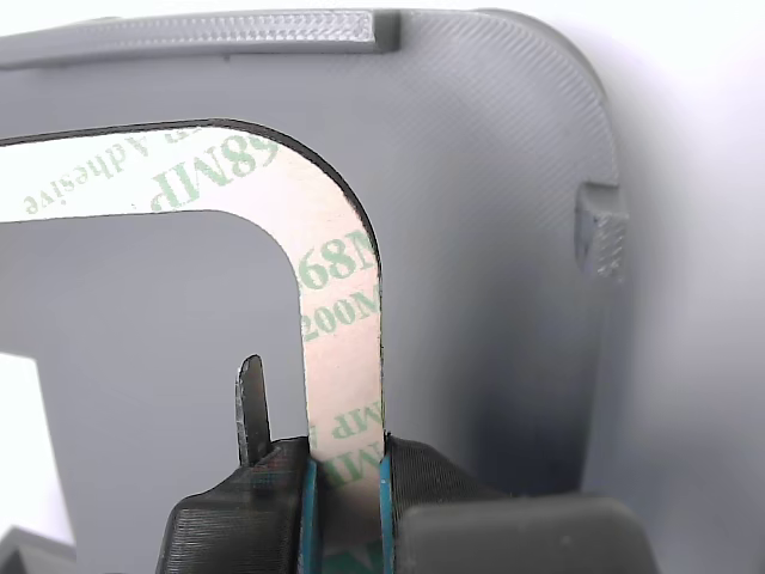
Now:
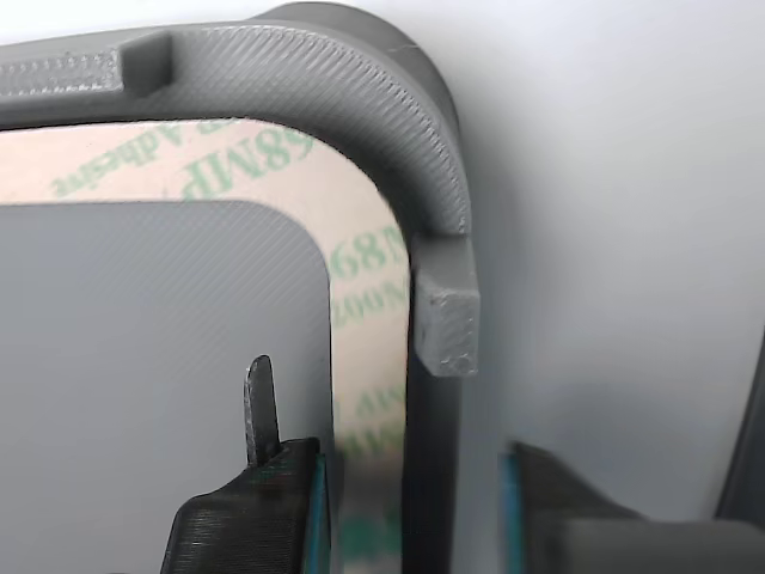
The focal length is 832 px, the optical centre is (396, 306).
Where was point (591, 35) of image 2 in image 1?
[714, 53]
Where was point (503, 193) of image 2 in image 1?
[642, 178]
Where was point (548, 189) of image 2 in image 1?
[677, 178]
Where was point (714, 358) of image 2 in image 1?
out of view
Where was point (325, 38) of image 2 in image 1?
[520, 26]
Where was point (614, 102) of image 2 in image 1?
[732, 109]
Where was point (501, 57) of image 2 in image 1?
[644, 66]
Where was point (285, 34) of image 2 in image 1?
[490, 20]
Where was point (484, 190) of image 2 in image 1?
[627, 175]
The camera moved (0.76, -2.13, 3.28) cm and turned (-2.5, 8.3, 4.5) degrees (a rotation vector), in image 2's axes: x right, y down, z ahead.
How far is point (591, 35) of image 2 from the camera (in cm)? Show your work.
Match in image 1: (714, 53)
Lens distortion: too large to triangulate
Depth by eye: about 15.6 cm
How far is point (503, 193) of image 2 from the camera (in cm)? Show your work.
Match in image 1: (642, 178)
Lens distortion: too large to triangulate
Depth by eye: about 17.2 cm
